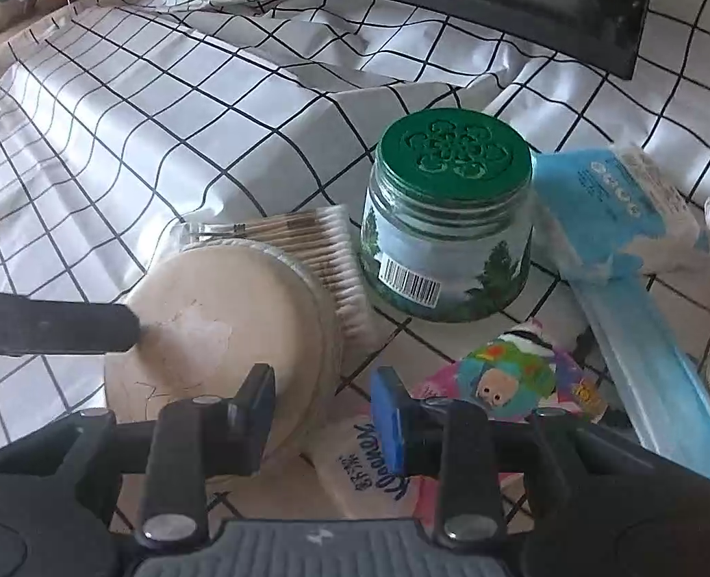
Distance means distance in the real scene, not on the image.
As the crow flies, pixel (40, 254) to pixel (525, 438) is 326 mm.
Of the pair pixel (40, 254) and pixel (79, 323), the one farther out is pixel (40, 254).
The photo places pixel (285, 328) at a depth of 160 mm.
The real-world distance between pixel (596, 1) and pixel (194, 497) is approximately 284 mm.
Seen from the camera, pixel (596, 1) lies at a depth of 220 mm.
Measured from the camera, pixel (194, 497) is 62 mm away.
Relative to the camera, pixel (525, 438) sits at a depth of 86 mm.
The distance from pixel (79, 323) to pixel (290, 275) is 77 mm.
